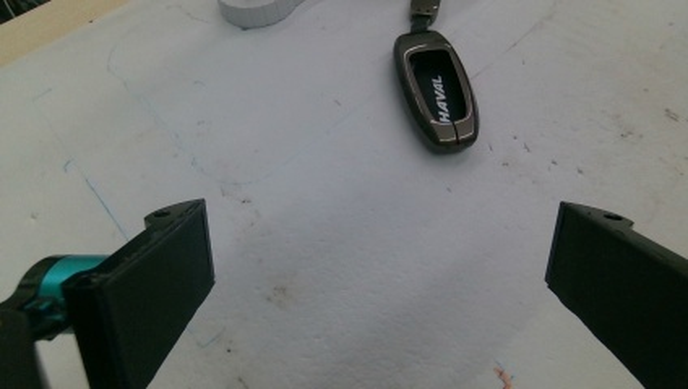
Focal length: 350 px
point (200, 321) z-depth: 16.5 centimetres
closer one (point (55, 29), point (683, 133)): point (683, 133)
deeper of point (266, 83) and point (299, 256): point (266, 83)
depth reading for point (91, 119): 22.8 centimetres
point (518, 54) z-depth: 23.7 centimetres
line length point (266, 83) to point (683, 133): 25.3 centimetres
